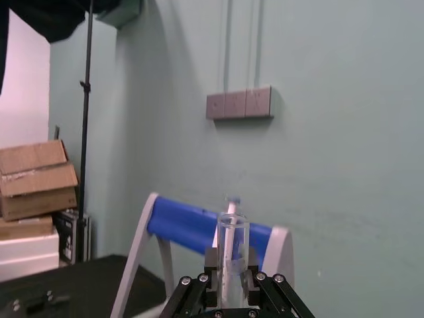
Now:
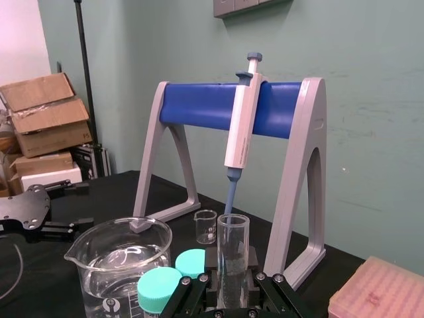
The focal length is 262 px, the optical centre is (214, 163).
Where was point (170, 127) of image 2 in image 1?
[156, 235]
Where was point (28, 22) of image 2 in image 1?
[36, 89]
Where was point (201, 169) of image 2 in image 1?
[183, 252]
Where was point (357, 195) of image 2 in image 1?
[332, 300]
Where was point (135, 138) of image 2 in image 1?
[121, 210]
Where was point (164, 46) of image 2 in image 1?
[159, 132]
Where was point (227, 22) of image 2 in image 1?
[217, 123]
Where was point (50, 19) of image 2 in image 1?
[57, 89]
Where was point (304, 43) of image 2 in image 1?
[282, 153]
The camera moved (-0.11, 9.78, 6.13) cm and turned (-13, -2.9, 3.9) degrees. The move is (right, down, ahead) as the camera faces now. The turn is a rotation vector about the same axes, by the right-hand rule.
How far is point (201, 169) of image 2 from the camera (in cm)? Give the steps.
Match in image 1: (183, 252)
Lens distortion: small
Corrected for the turn = (183, 252) rotated by (13, 2.9, -3.9) degrees = (201, 191)
Parallax in y = 191 - 169 = 22 px
Pixels from centre = 191 - 163 = 28 px
Depth = (focal length * move down - pixels from centre * move ahead) / parallax = (262 * 9.78 - 28 * 6.13) / 22 = (2562.36 - 171.64) / 22 = 2390.72 / 22 = 108.7 cm
